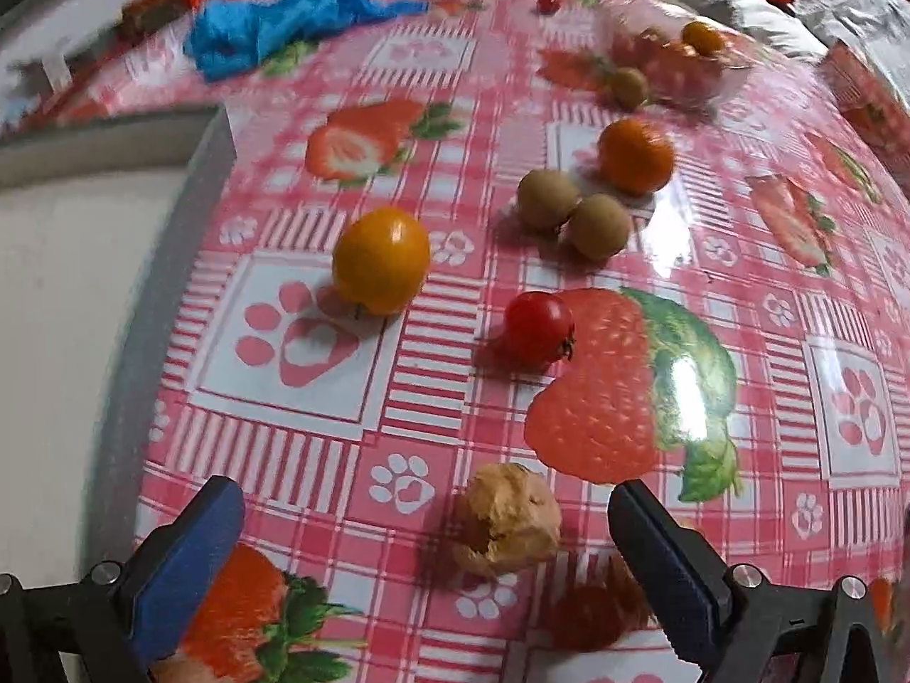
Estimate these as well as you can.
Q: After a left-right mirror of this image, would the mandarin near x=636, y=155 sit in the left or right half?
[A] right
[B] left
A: [B]
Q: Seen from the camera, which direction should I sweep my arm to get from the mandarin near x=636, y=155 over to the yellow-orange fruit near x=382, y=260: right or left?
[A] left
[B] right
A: [A]
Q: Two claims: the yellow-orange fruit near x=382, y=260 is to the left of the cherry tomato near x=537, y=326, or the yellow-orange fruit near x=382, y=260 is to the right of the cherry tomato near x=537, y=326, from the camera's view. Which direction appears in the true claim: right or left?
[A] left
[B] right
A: [A]
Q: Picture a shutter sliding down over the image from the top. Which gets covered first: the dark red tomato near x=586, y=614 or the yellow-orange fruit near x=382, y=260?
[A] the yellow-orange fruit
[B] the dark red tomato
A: [A]
